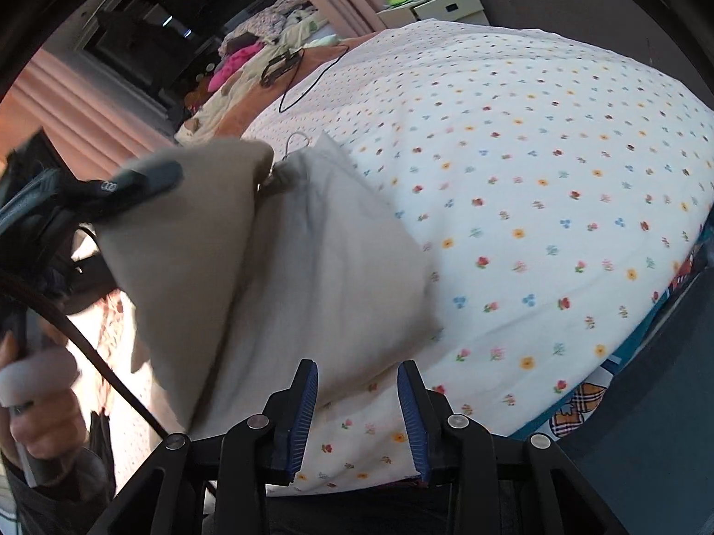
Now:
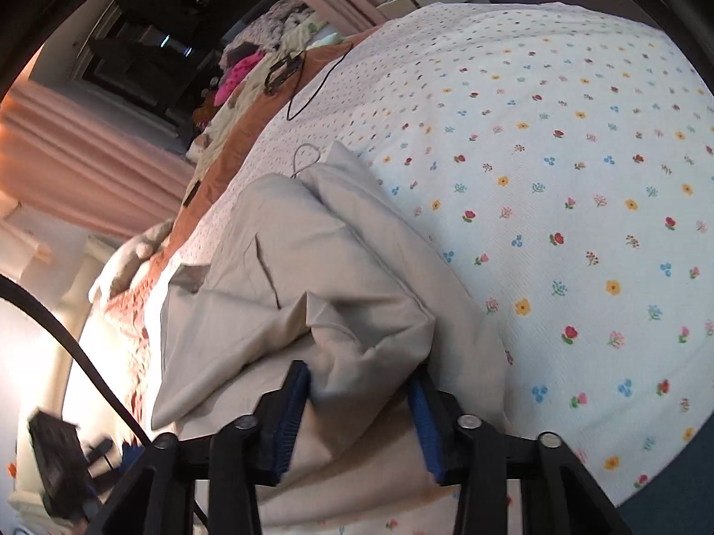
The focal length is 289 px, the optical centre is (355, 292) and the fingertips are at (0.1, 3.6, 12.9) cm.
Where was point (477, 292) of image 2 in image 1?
[417, 238]
